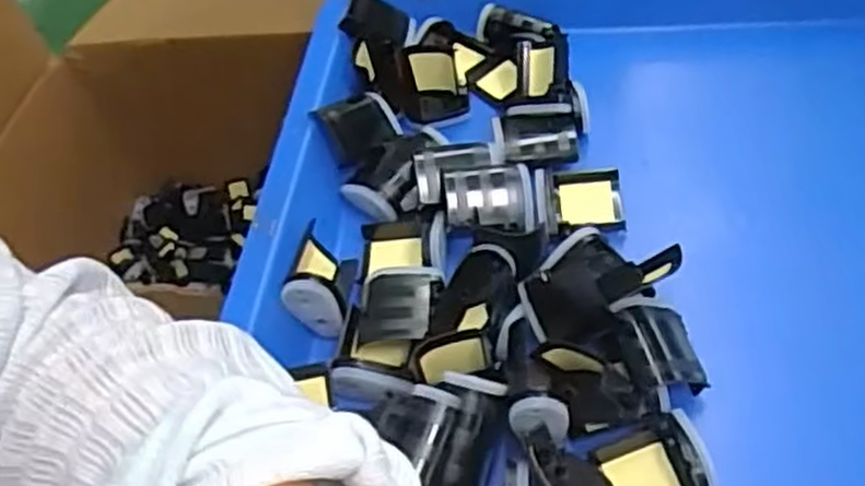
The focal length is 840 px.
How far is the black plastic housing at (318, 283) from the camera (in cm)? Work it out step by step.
Endpoints: (310, 224), (341, 340)
Actual size ~ 5.4 cm
Size in pixels = sqrt((341 - 310)**2 + (340 - 224)**2) = 120 px
Distance from the camera = focal length * actual size / size in pixels = 840 * 5.4 / 120 = 37.8 cm
